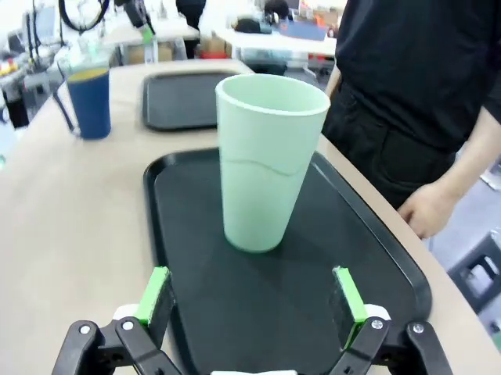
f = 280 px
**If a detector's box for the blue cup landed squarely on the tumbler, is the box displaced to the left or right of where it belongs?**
right

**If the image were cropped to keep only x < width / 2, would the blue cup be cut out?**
no

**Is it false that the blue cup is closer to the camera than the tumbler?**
yes

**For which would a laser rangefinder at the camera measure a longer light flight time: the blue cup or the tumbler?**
the blue cup

